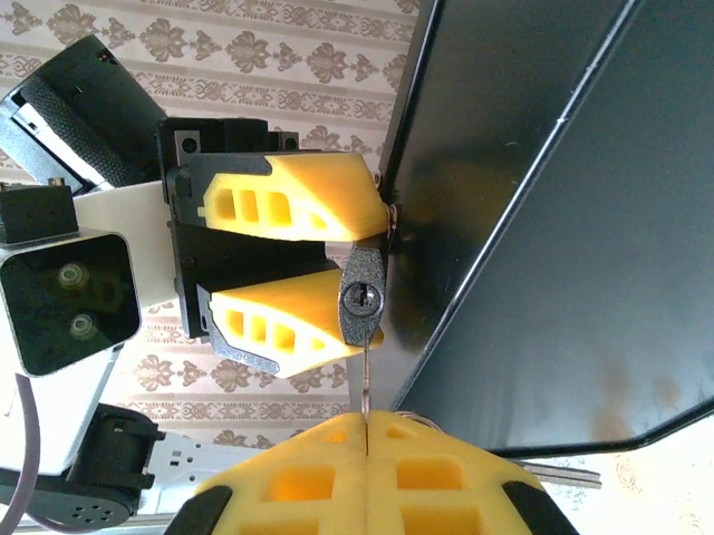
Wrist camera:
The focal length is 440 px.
Report the point-to-point distance between the spot at pixel (x=293, y=139) and the spot at pixel (x=258, y=206). Answer in cm. Roughly is fine.
=> 7 cm
The spot at pixel (x=271, y=52) vs the spot at pixel (x=96, y=397), which is nearer the lens?
=> the spot at pixel (x=96, y=397)
Less than 30 cm between the lens and the spot at pixel (x=90, y=21)? Yes or no?
=> no
does the spot at pixel (x=258, y=206) sit closer to the lens than the spot at pixel (x=142, y=178) does
Yes or no?
=> yes
the depth at the spot at pixel (x=337, y=98) (cm)? Roughly is fine.
=> 77 cm
Say the depth of the spot at pixel (x=293, y=139). Answer in cm. Roughly is fine.
=> 20 cm
How long would a straight line from the spot at pixel (x=90, y=21) to the spot at pixel (x=271, y=52) be (cm)? Roughly is fine.
=> 28 cm
